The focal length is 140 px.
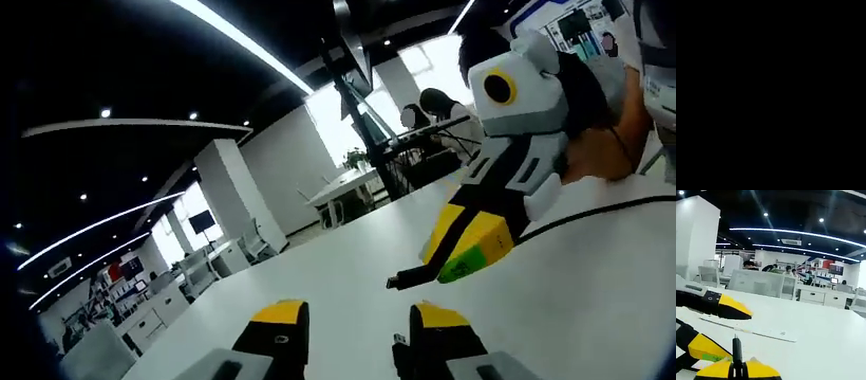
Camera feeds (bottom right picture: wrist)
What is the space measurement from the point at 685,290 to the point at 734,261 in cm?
235.9

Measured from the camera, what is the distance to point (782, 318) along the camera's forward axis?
52.3 centimetres

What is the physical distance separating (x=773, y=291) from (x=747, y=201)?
3378 mm

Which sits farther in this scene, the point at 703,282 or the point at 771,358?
the point at 703,282

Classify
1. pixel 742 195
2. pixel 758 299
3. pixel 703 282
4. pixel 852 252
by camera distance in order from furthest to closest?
1. pixel 852 252
2. pixel 742 195
3. pixel 703 282
4. pixel 758 299

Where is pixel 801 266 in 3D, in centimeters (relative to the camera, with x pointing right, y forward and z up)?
(122.4, 555.1, 74.3)

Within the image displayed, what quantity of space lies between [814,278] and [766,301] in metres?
5.08

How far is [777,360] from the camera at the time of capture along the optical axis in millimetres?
250

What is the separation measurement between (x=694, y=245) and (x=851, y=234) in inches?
196.35

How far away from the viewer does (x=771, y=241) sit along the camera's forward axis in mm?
5444

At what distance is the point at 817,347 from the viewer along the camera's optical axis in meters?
0.33

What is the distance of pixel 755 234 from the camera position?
528.0 centimetres

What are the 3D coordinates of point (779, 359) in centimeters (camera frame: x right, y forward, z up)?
(2.4, 25.3, -14.5)

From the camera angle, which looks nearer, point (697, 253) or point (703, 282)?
point (703, 282)

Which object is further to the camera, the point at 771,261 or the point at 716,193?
the point at 771,261

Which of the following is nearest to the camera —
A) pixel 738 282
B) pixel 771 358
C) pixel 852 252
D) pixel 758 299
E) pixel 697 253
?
pixel 771 358

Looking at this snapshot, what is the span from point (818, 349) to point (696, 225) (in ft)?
10.05

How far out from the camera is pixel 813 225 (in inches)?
173.70

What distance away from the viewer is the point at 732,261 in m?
2.42

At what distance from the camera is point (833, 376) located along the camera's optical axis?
0.693 ft

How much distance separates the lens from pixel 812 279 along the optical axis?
5583 mm

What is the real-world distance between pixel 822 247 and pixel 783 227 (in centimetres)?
212.5

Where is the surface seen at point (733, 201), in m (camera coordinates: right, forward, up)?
(-0.890, 3.371, 2.350)
